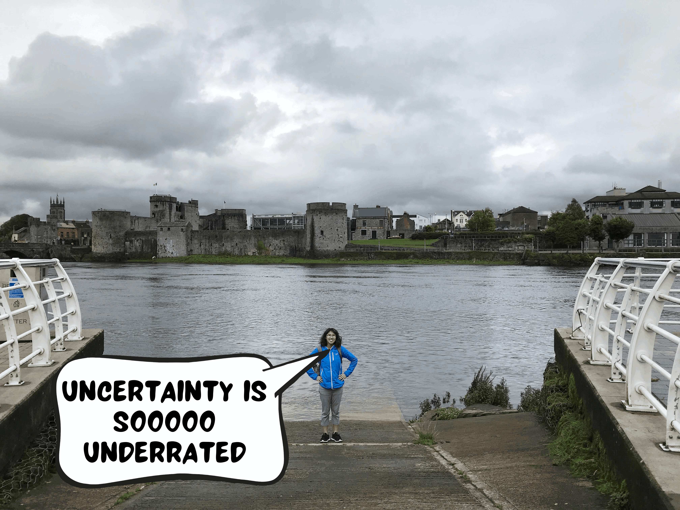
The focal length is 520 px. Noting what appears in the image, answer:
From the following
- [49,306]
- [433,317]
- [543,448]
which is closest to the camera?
[543,448]

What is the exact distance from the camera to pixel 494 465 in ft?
14.2

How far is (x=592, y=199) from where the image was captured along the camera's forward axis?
78688 millimetres

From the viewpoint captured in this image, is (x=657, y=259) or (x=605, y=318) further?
(x=605, y=318)

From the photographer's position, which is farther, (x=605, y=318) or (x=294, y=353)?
(x=294, y=353)

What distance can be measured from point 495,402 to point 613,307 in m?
3.49

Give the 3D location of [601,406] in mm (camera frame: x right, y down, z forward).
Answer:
(2019, 1169, 4023)

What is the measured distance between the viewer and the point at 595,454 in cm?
404

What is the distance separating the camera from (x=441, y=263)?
59.6 m

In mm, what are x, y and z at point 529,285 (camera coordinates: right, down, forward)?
(11623, 1898, 32000)

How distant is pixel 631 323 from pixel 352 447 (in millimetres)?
9130

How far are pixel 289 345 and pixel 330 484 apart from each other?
9636mm

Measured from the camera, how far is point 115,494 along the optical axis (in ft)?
11.9

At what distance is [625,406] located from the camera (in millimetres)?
3795

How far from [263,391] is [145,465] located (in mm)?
663

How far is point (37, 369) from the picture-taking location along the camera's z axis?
483cm

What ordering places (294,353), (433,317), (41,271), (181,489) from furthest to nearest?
(433,317) > (294,353) > (41,271) > (181,489)

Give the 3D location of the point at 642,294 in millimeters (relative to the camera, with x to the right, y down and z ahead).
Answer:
(17695, 2331, 30484)

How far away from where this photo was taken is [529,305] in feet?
72.3

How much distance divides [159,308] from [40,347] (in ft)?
55.4

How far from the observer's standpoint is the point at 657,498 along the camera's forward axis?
2.61 metres

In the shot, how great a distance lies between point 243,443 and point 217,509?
0.96 m

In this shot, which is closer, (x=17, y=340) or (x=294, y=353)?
(x=17, y=340)
